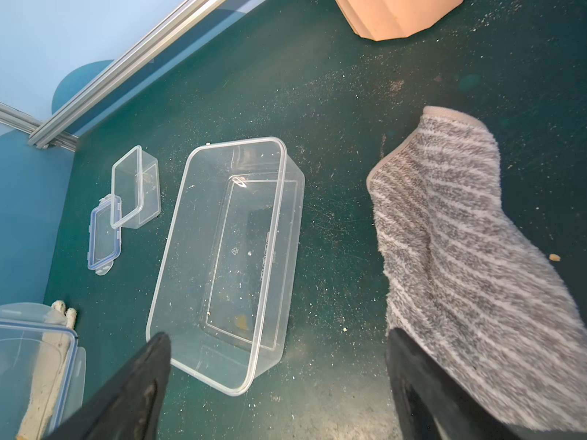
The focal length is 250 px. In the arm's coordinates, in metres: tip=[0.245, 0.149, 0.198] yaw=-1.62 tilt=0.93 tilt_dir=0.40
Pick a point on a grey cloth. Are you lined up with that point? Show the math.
Grey cloth: at (480, 301)
Spot straight below the gripper: (365, 321)
Gap right in the picture: about 0.087 m
Gap up in the picture: about 0.018 m
Picture right, in the arm's axes = (cos(yaw), sin(yaw)) = (cos(-1.62), sin(-1.62)) = (-0.049, -0.999)
Picture up, in the arm's axes = (-sin(yaw), cos(yaw)) = (0.999, -0.049)
Move = gap right * picture right + gap up * picture up = 0.087 * (-0.049, -0.999) + 0.018 * (0.999, -0.049) = (0.014, -0.088) m
New position = tip + move = (0.245, 0.149) + (0.014, -0.088) = (0.259, 0.061) m
Distance to move = sqrt(0.014^2 + (-0.088)^2) = 0.089 m
Lined up (within 0.02 m)? 0.089 >= 0.02, so no
